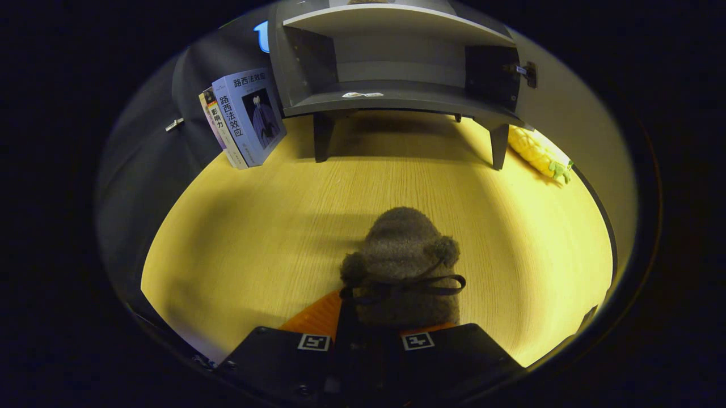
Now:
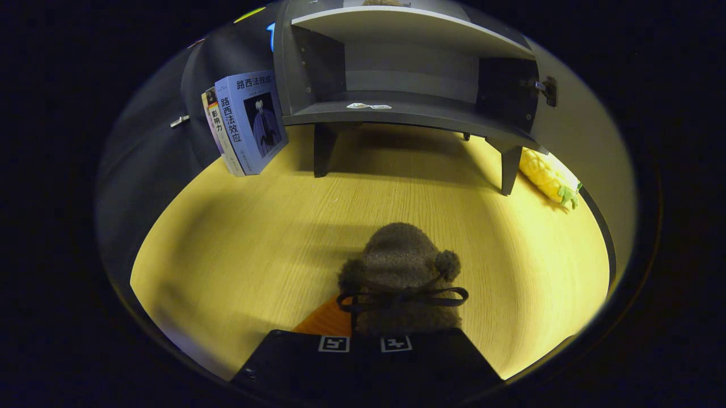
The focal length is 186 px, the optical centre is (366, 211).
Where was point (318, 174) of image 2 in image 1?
[319, 159]
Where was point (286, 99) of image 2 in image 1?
[285, 92]
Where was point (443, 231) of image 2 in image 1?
[441, 209]
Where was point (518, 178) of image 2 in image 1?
[508, 153]
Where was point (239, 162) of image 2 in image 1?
[241, 155]
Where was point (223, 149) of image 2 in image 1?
[225, 144]
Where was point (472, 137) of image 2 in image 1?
[462, 118]
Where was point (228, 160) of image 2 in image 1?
[230, 154]
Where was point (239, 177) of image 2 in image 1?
[242, 169]
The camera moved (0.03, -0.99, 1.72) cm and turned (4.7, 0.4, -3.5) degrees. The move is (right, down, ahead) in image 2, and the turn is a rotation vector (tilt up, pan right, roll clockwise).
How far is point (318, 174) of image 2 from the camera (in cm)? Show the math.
In image 1: (319, 159)
Lens distortion: too large to triangulate
Depth by eye ~ 31.5 cm
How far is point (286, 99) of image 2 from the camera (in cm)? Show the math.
In image 1: (285, 92)
Lens distortion: too large to triangulate
Depth by eye ~ 20.0 cm
